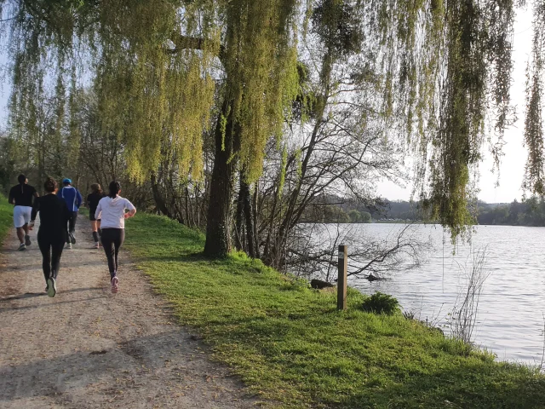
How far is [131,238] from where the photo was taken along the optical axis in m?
17.6

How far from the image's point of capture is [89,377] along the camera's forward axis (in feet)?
16.0

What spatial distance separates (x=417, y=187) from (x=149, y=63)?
545cm

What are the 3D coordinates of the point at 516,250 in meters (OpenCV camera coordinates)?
(16.96, 3.23, 32.81)

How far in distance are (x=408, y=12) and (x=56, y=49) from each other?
4863mm

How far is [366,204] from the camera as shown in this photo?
18547mm

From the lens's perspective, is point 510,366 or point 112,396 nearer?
point 112,396

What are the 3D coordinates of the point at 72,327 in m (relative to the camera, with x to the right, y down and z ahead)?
(-2.79, 1.72, 6.60)

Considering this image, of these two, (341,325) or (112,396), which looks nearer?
(112,396)

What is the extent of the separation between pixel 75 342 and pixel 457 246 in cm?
482

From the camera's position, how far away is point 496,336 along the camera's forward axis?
11.3m

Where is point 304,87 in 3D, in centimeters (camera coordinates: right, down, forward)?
(71, -259, 1043)

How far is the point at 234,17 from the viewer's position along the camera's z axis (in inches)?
309

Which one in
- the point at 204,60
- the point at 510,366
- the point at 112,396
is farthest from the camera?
the point at 204,60

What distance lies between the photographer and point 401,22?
5262 millimetres

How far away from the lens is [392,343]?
654 centimetres

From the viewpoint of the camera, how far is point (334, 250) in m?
19.5

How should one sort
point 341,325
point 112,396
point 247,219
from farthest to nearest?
point 247,219 > point 341,325 > point 112,396

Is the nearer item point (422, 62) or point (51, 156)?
point (422, 62)

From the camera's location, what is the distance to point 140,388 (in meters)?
4.71

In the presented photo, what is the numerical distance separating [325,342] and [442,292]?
37.2 feet

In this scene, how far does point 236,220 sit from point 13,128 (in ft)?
35.9

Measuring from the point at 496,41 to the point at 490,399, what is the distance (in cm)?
357
